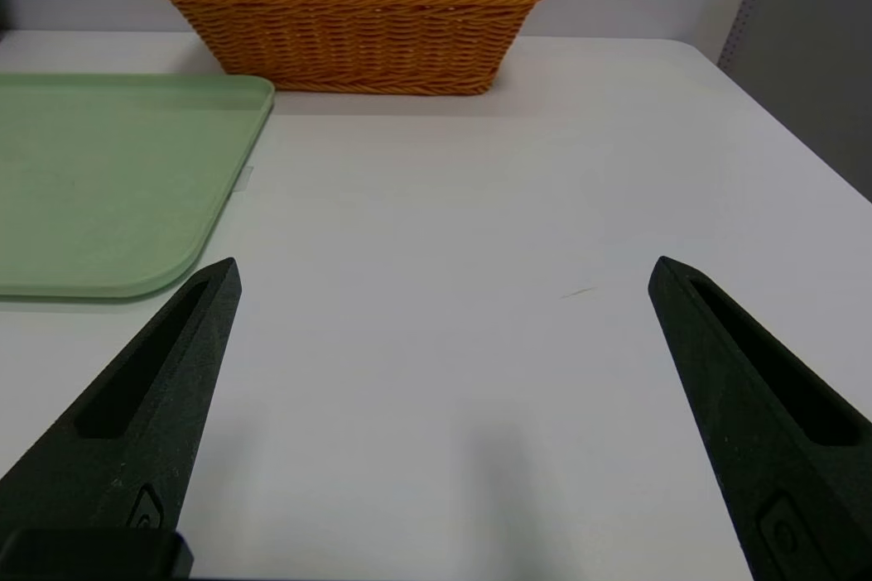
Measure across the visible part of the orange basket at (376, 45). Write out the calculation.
Physical span ~ 23.9 cm
Opposite edges: (206, 45), (509, 45)
Apparent span = 509 - 206 = 303 px
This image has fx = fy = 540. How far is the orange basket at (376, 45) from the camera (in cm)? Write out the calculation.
Distance from the camera = focal length * physical span / apparent span = 540 * 23.9 / 303 = 42.6 cm
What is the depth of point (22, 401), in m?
0.220
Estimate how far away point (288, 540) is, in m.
0.180
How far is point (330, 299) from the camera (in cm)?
26.7
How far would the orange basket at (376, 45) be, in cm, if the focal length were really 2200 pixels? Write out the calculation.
Distance from the camera = focal length * physical span / apparent span = 2200 * 23.9 / 303 = 173.5 cm
